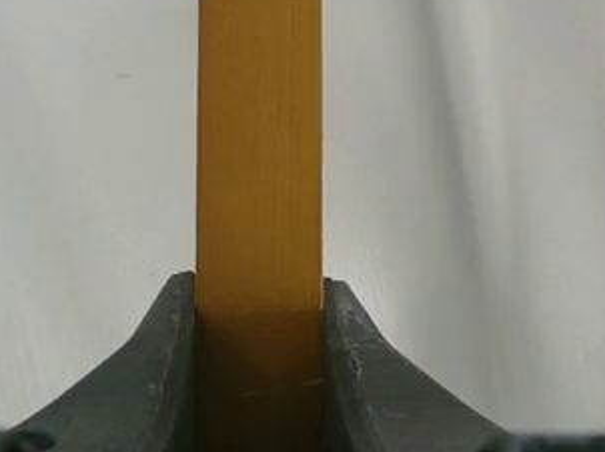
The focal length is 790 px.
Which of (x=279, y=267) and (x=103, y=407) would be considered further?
(x=279, y=267)

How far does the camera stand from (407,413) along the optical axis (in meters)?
0.086

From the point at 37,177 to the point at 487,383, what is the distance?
302 mm

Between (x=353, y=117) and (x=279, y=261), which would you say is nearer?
(x=279, y=261)

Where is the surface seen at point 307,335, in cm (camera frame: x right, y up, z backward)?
(0.1, -1.6, -11.8)

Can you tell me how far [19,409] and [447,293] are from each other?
0.261 meters

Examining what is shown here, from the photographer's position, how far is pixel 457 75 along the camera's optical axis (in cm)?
50.4

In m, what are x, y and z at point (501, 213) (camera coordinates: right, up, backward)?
(0.129, 0.009, -0.511)

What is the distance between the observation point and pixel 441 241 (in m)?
0.496

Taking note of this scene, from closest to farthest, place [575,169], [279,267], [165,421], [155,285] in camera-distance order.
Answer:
[165,421] → [279,267] → [155,285] → [575,169]

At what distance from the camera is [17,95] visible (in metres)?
0.414

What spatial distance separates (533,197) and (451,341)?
4.37 inches

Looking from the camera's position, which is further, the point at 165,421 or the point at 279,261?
the point at 279,261

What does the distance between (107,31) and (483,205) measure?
25.6 cm

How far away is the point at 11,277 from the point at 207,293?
323 mm

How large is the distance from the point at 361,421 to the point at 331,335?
29 mm

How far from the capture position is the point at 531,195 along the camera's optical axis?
1.704ft

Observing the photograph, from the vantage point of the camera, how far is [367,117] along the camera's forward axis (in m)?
0.482

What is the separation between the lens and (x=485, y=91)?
1.675ft

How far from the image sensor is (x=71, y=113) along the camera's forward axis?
16.65 inches

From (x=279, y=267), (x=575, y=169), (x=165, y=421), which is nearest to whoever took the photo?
(x=165, y=421)

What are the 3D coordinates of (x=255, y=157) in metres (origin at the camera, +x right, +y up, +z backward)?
(-0.007, 0.011, -0.121)

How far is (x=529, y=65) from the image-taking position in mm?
523
